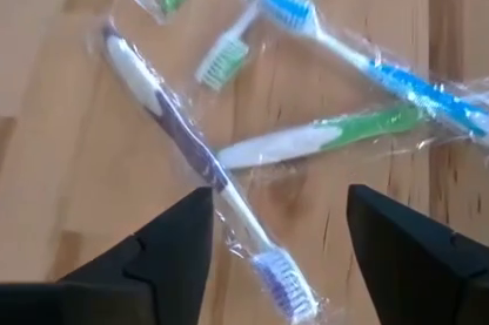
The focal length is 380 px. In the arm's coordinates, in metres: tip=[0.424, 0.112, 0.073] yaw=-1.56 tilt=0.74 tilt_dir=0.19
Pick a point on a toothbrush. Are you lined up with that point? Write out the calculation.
Toothbrush: pixel (463, 116)
Spot straight below the gripper: (298, 228)
Gap right in the picture: about 0.080 m
Gap up in the picture: about 0.049 m
Picture right, in the arm's axes = (cos(yaw), sin(yaw)) = (cos(-1.56), sin(-1.56)) = (0.011, -1.000)
Picture up, in the arm's axes = (-sin(yaw), cos(yaw)) = (1.000, 0.011)
Move = gap right * picture right + gap up * picture up = 0.080 * (0.011, -1.000) + 0.049 * (1.000, 0.011) = (0.050, -0.079) m
Goal = tip + move = (0.424, 0.112) + (0.050, -0.079) = (0.474, 0.033) m
Distance to move = sqrt(0.050^2 + (-0.079)^2) = 0.093 m
Lined up (within 0.02 m)? 0.093 >= 0.02, so no
